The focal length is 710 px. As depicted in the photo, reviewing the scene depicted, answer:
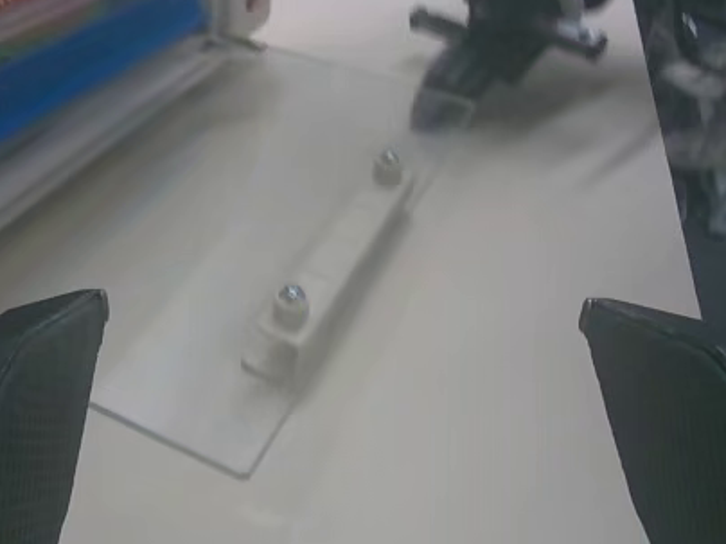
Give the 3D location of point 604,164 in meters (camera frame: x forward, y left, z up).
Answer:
(0.372, -0.122, 0.055)

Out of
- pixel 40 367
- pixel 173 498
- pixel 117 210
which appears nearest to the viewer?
pixel 40 367

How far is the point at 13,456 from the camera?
0.07 m

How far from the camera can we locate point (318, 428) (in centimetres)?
23.1

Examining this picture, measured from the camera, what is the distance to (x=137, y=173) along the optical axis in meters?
0.32

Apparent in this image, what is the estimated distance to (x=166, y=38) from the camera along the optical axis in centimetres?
32.5

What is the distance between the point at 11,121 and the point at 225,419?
0.14 meters

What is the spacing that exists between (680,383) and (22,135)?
0.866 ft

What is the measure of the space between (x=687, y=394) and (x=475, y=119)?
0.33 meters

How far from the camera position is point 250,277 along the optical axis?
278 millimetres

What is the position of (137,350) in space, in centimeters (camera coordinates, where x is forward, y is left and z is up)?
(24.5, 8.0, -2.8)

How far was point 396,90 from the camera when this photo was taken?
0.41m

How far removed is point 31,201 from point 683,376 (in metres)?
0.24

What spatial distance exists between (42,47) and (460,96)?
22.7 cm

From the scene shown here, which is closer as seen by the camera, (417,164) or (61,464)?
(61,464)

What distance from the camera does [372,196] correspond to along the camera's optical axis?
326 millimetres

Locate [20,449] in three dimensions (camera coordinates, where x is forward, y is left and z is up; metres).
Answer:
(0.068, 0.034, -0.018)

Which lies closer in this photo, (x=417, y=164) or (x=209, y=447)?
(x=209, y=447)

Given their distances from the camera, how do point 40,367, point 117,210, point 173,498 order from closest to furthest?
point 40,367
point 173,498
point 117,210

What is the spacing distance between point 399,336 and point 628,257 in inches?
4.73

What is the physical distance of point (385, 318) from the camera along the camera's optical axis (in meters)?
0.27

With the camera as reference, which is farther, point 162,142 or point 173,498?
point 162,142

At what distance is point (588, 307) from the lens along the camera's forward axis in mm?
103
